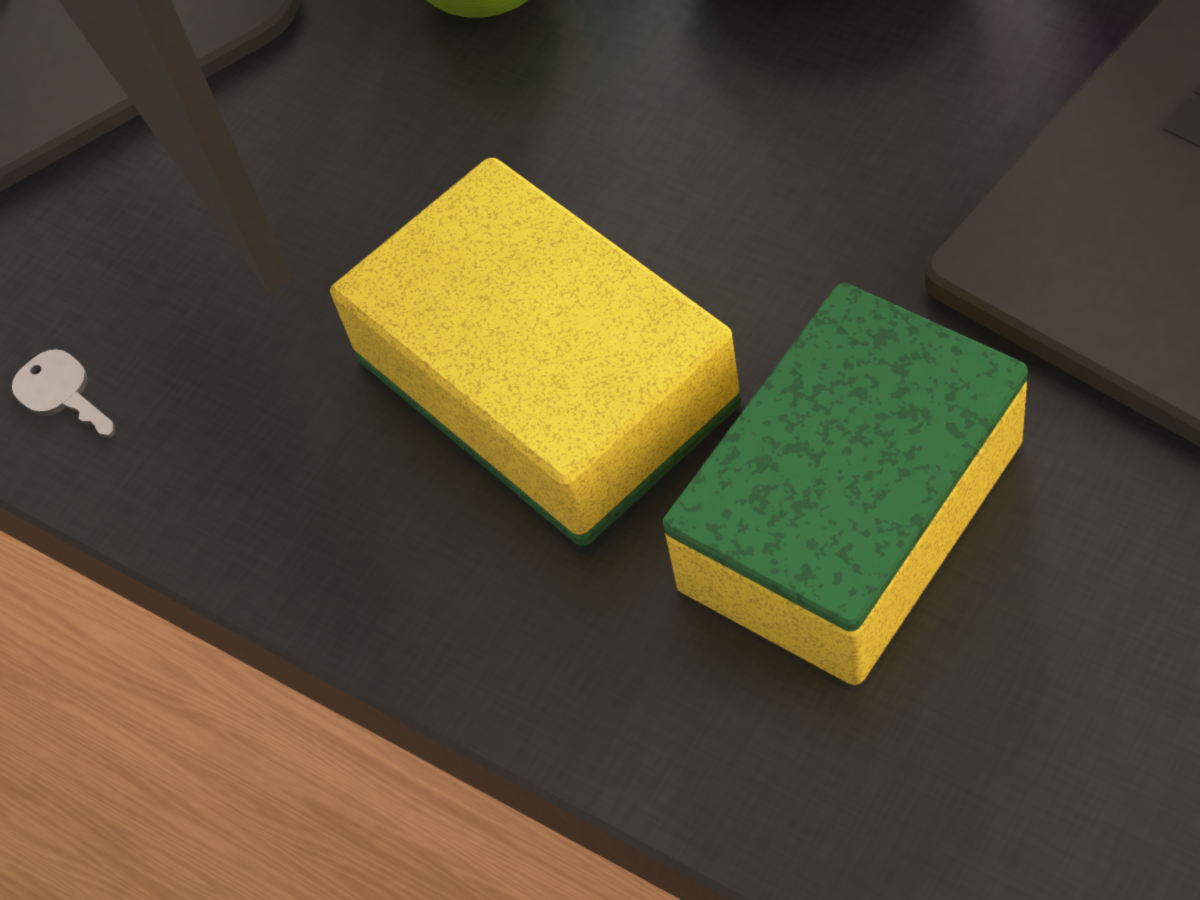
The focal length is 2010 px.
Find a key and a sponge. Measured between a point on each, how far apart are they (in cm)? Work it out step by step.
Key: at (58, 389), depth ≈ 67.0 cm
Sponge: at (540, 348), depth ≈ 60.7 cm
Gap across the image ≈ 16.3 cm
Depth gap = 67.0 − 60.7 = 6.3 cm
Straight-line distance = √(gap across the image² + depth gap²) = √(16.3² + 6.3²) = 17.5 cm
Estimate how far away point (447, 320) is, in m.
0.617
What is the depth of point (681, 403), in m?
0.603
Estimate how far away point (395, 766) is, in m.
1.394
